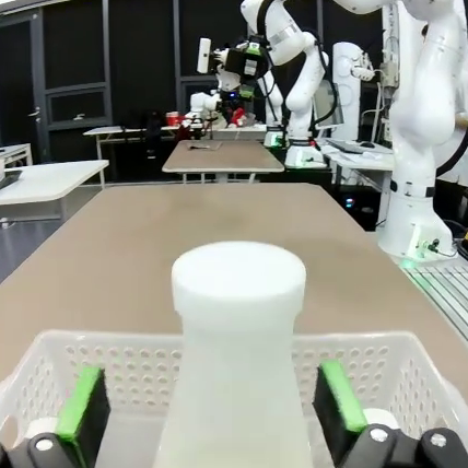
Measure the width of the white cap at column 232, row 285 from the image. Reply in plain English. Around 4.5 centimetres, I'd say.
